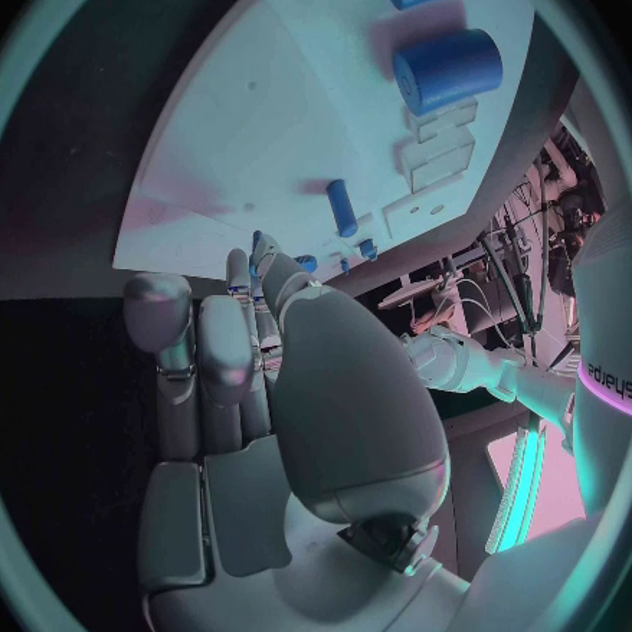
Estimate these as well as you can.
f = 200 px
In terms of distance to the camera, between the surface at (244, 153) and the surface at (415, 154) the larger belongs to the surface at (415, 154).
The distance between the lens and the surface at (399, 153) is six inches.
Measured in 3D, the distance from the surface at (445, 372) to the surface at (161, 248) is eighteen inches.
By my estimate, the surface at (161, 248) is six inches from the camera.
The depth of the surface at (160, 183) is four inches.
The camera is separated from the surface at (383, 200) by eight inches.
The camera sees the surface at (445, 372) at a depth of twelve inches.
Measured in 3D, the distance from the surface at (399, 153) to the surface at (160, 183) is eight inches.
